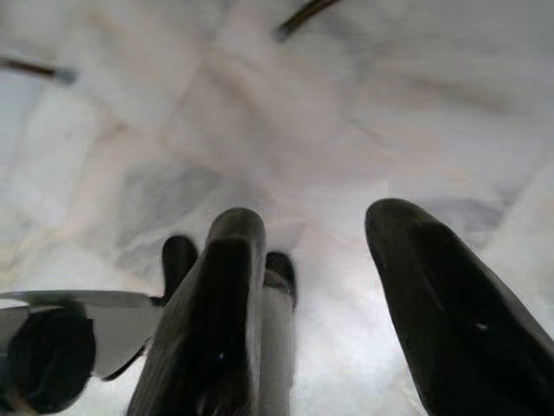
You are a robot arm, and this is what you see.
distance camera to the spot at x=116, y=373	40cm
the spot at x=324, y=134 distance to camera	62cm
depth gap the spot at x=293, y=178 vs the spot at x=109, y=325	26cm
nearer to lens (the spot at x=31, y=276 / the spot at x=545, y=292)	the spot at x=545, y=292
distance between the spot at x=293, y=178 and the spot at x=324, y=134	10cm
